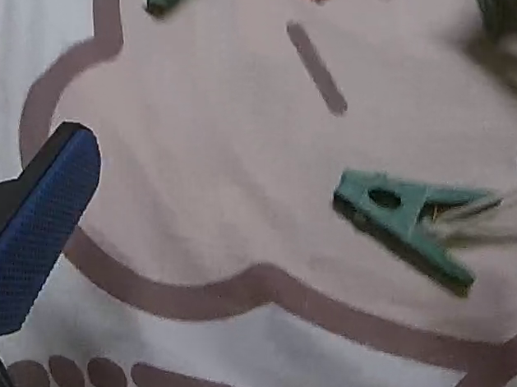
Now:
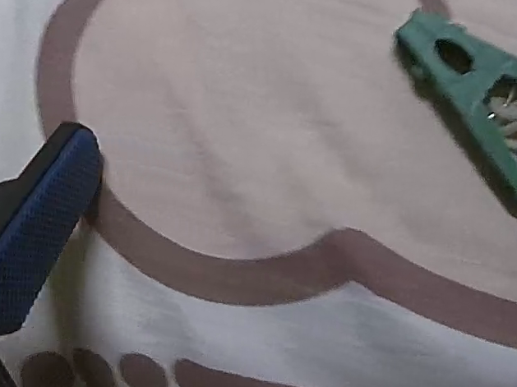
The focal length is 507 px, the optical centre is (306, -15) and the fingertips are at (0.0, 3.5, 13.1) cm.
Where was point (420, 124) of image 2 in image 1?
[322, 189]
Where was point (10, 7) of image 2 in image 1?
out of view
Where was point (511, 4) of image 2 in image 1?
[397, 105]
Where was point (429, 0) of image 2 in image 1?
[332, 99]
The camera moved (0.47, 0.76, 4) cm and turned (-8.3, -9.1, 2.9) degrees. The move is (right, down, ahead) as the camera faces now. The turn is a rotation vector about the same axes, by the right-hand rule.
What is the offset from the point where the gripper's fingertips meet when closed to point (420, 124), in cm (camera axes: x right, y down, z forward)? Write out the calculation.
Same point in image 1: (322, 189)
Lens distortion: too large to triangulate
Depth ≈ 11.5 cm
Right of the camera ≈ 2.7 cm
Down from the camera ≈ 3.3 cm
From the fingertips = (right, down, depth) - fingertips = (2.7, 3.3, 11.5) - (0.0, 3.5, 13.1) = (2.7, -0.2, -1.6) cm
Would the fingertips close on that exact spot? maybe
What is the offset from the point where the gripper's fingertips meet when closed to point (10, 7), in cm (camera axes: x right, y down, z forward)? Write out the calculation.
Same point in image 1: out of view, so can't triangulate
Depth ≈ 14.2 cm
Right of the camera ≈ -9.5 cm
Down from the camera ≈ 0.7 cm
From the fingertips = (right, down, depth) - fingertips = (-9.5, 0.7, 14.2) - (0.0, 3.5, 13.1) = (-9.5, -2.8, 1.1) cm
Would the fingertips close on that exact spot? no
